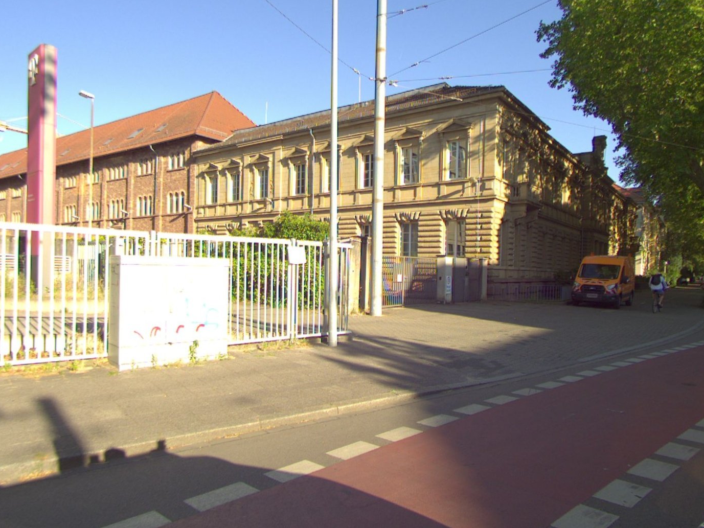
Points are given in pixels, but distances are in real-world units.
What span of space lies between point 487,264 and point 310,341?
1788cm

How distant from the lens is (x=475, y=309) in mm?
18797

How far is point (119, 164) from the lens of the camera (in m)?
46.2

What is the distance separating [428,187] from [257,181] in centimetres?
1348

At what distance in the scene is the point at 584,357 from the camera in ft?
32.6

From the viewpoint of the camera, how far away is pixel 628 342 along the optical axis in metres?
12.3

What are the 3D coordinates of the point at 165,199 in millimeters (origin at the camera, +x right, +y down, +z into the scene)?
(-15928, -5297, 42109)

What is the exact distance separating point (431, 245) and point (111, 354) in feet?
74.0

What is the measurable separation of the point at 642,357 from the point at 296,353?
6.51 meters

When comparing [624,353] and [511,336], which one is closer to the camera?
[624,353]

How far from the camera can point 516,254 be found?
28500mm

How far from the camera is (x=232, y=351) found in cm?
830

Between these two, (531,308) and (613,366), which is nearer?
(613,366)

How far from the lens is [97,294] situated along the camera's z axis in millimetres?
6974

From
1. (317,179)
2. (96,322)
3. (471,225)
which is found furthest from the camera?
(317,179)

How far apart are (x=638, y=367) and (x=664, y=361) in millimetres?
1028

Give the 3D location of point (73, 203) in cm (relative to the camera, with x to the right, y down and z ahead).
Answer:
(-2903, -612, 5083)

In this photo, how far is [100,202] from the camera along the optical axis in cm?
4776

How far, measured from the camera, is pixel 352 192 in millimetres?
31203

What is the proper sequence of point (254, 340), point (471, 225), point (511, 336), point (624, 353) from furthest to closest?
point (471, 225) → point (511, 336) → point (624, 353) → point (254, 340)

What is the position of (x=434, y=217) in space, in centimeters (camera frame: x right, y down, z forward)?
(441, -241, 2800)

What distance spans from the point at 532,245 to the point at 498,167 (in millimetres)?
7261

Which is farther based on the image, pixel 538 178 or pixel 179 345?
pixel 538 178
